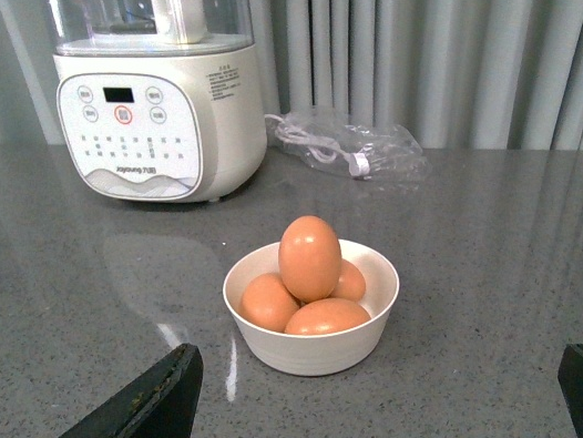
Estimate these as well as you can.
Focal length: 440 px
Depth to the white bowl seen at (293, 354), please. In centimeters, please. 27.2 cm.
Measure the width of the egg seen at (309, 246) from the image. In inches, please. 1.6 in.
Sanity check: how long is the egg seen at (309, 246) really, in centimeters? 5.9 cm.
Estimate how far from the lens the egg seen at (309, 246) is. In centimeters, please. 28.8 cm.
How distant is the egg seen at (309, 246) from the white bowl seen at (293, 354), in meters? 0.069 m.
